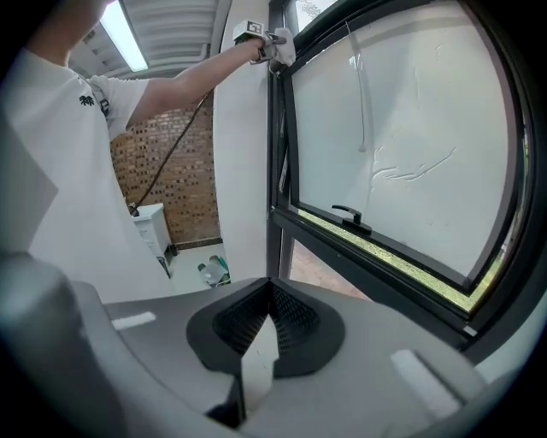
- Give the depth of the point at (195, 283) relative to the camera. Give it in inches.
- About 46.5 in
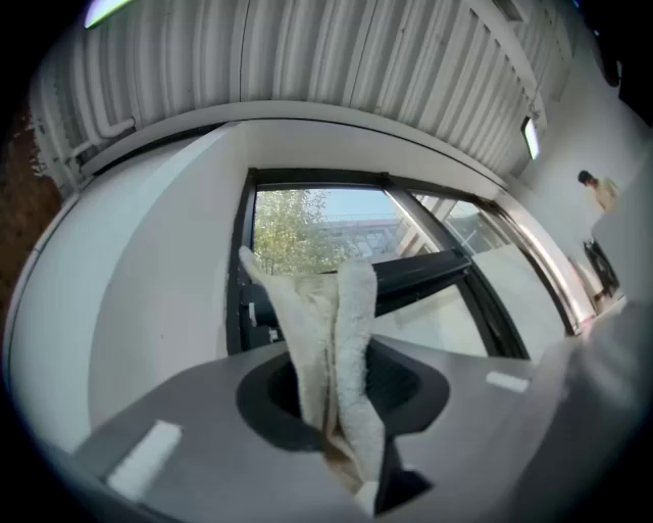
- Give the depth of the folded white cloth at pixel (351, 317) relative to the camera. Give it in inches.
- About 3.8 in
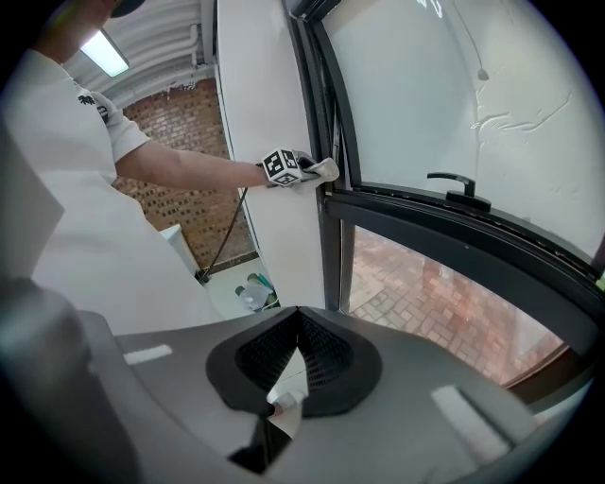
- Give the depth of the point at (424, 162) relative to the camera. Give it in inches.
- About 10.5 in
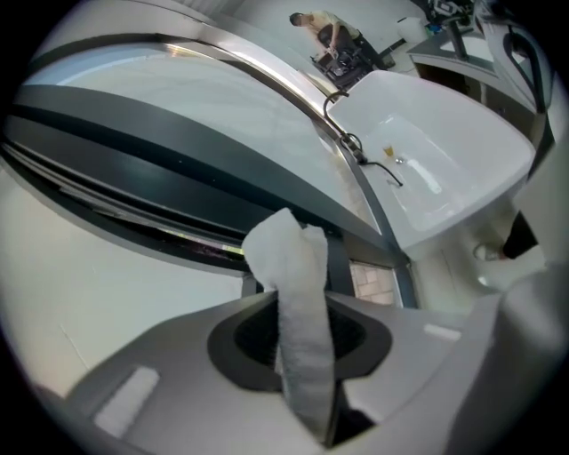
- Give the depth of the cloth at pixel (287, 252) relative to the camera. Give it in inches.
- About 3.9 in
